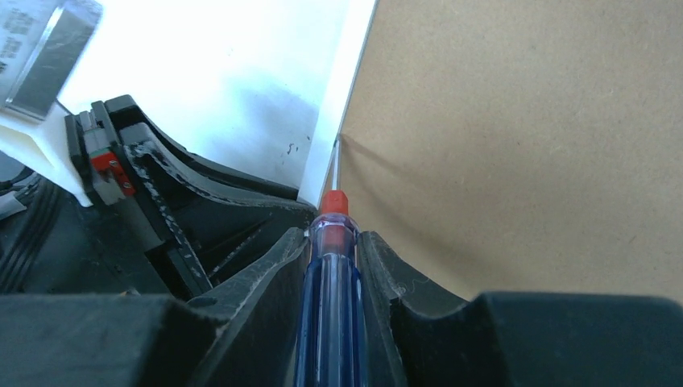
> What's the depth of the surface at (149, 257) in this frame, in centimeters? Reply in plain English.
The surface at (149, 257) is at a depth of 14.7 centimeters.
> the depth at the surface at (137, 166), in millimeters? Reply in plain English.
From the lens, the surface at (137, 166) is about 129 millimeters away.
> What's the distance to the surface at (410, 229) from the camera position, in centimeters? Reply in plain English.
The range from the camera to the surface at (410, 229) is 21.2 centimeters.
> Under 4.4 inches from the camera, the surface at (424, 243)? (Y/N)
N.
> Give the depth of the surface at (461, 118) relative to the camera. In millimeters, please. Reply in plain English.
The surface at (461, 118) appears at a camera distance of 189 millimeters.
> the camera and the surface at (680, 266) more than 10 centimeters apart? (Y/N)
Y.
